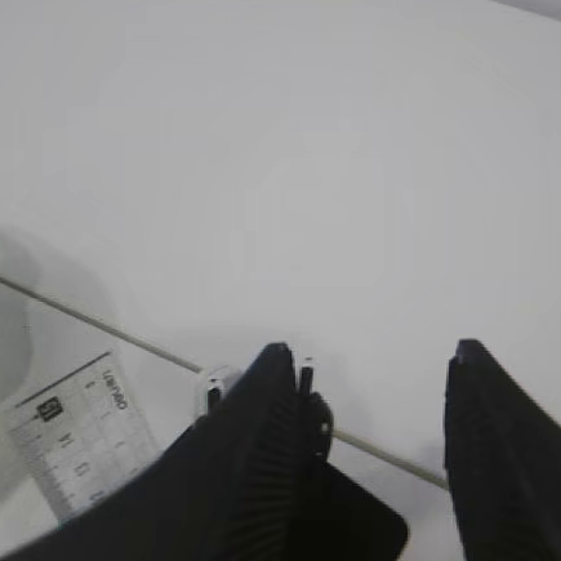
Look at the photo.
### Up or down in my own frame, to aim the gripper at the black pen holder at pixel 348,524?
down

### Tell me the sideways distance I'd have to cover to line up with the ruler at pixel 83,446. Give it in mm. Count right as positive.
-75

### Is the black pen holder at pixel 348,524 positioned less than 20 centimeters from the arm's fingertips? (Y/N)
Y.

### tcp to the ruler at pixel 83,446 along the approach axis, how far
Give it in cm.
3.1

